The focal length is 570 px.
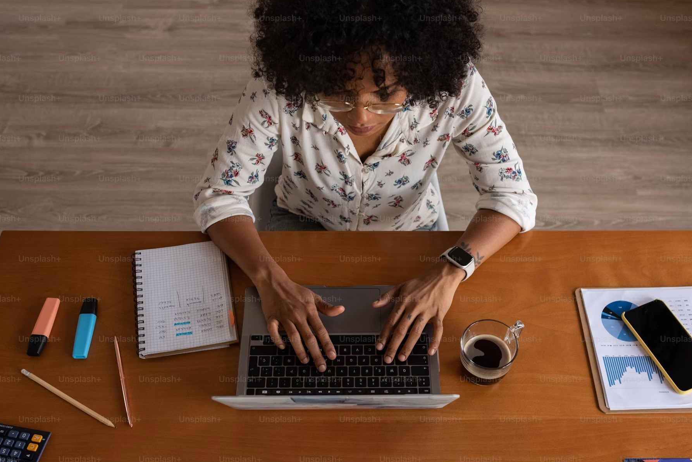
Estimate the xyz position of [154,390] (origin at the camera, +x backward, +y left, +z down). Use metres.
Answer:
(-1.11, 0.37, 0.31)

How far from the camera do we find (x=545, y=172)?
250 centimetres

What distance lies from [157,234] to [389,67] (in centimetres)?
67

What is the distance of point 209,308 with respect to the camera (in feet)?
3.95

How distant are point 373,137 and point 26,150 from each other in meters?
1.95

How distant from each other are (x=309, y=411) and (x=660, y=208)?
6.52 ft

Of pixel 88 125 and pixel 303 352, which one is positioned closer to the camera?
pixel 303 352

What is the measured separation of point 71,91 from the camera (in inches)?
110

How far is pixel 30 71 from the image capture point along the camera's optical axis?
2.86 meters

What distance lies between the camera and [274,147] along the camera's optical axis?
1372mm

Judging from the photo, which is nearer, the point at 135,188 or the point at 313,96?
the point at 313,96

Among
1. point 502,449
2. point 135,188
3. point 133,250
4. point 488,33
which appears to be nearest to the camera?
point 502,449

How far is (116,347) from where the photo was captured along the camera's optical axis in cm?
116

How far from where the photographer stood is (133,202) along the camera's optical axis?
8.08ft

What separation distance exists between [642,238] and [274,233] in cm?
85

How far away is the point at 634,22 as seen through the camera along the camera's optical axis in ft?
9.69

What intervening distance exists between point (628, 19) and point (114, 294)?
2.91 m

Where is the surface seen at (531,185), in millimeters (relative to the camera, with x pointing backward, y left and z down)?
(-2455, -806, -196)

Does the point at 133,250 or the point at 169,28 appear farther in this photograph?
the point at 169,28

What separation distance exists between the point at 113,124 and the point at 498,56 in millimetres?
1893

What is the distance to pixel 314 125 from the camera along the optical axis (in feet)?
4.33

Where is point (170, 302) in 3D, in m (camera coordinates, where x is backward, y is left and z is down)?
(-1.21, 0.37, 0.15)

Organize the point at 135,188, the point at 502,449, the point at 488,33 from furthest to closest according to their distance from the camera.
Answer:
the point at 488,33 > the point at 135,188 > the point at 502,449
